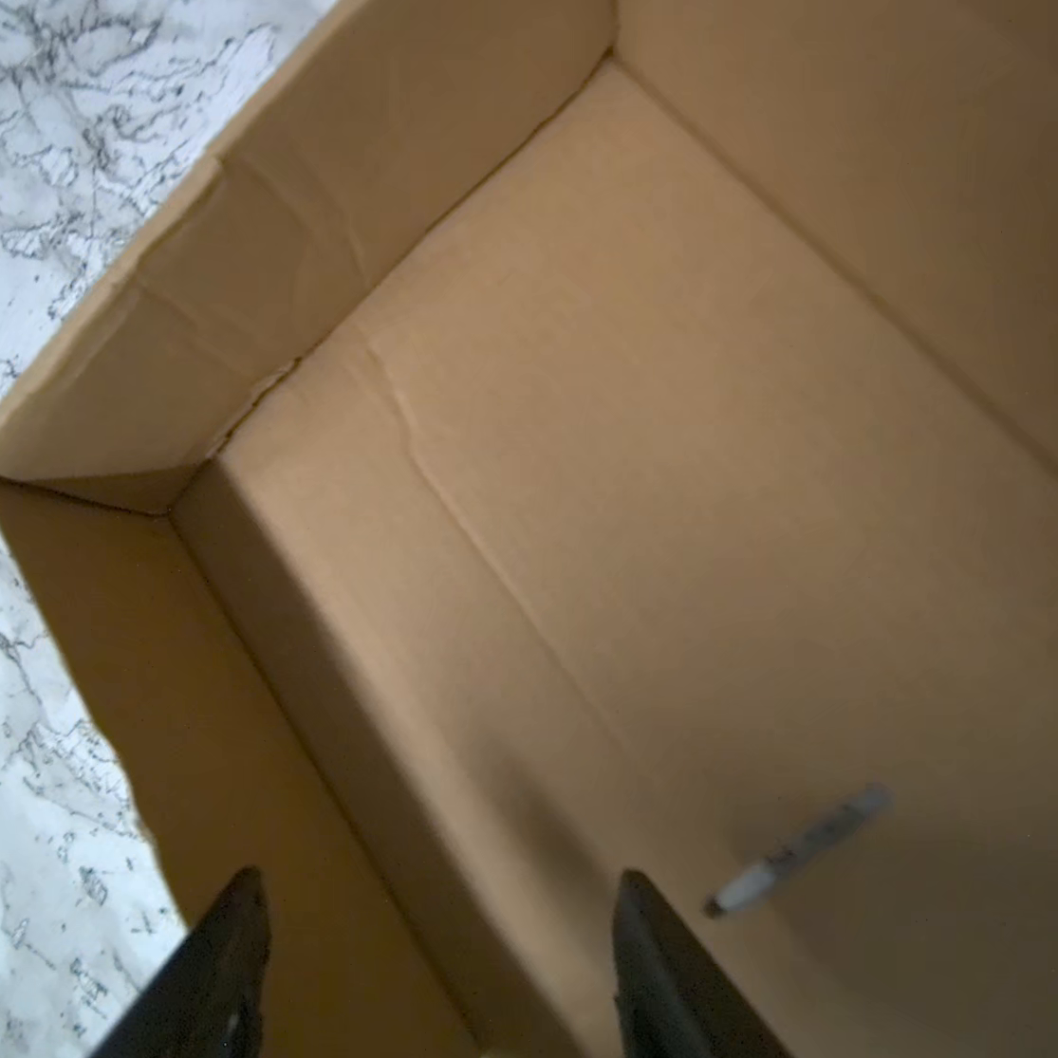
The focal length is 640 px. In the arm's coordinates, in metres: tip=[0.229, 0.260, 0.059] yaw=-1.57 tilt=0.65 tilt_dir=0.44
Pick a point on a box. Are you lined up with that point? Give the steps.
Box: pixel (695, 413)
Spot straight below the gripper: (503, 816)
Gap right in the picture ≈ 0.042 m
Gap up in the picture ≈ 0.080 m
Picture right, in the arm's axes = (cos(yaw), sin(yaw)) = (cos(-1.57), sin(-1.57)) = (0.001, -1.000)
Picture up, in the arm's axes = (-sin(yaw), cos(yaw)) = (1.000, 0.001)
Move = gap right × picture right + gap up × picture up = 0.042 × (0.001, -1.000) + 0.080 × (1.000, 0.001) = (0.080, -0.042) m
Goal = tip + move = (0.229, 0.260) + (0.080, -0.042) = (0.309, 0.218) m
Length of the move = √(0.080² + (-0.042)²) = 0.090 m
Lined up (within 0.02 m)? 0.090 ≥ 0.02, so no
